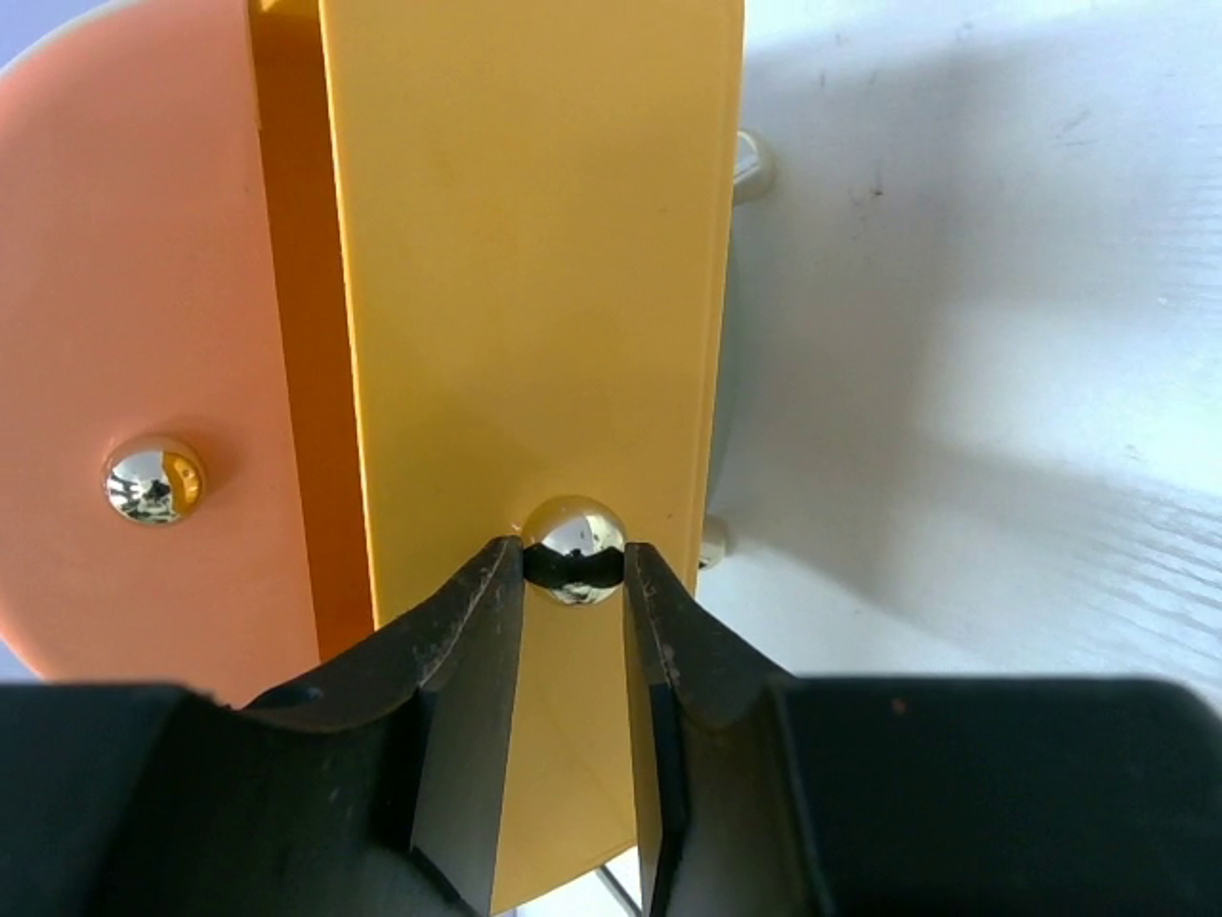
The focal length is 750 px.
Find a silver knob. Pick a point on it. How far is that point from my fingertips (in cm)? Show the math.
Where the fingertips would meet: at (575, 554), depth ~ 14.9 cm
Silver knob: at (155, 476), depth ~ 18.1 cm
Forward = object depth - fingertip depth = 18.1 - 14.9 = 3.2 cm
Right of the fingertips ~ -10.4 cm
Down from the fingertips ~ -1.5 cm
Straight-line distance = sqrt(forward**2 + right**2 + down**2) = sqrt(3.2**2 + (-10.4)**2 + (-1.5)**2) = 11.0 cm
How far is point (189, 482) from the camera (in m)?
0.19
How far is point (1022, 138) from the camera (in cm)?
19.4
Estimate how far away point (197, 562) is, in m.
0.21
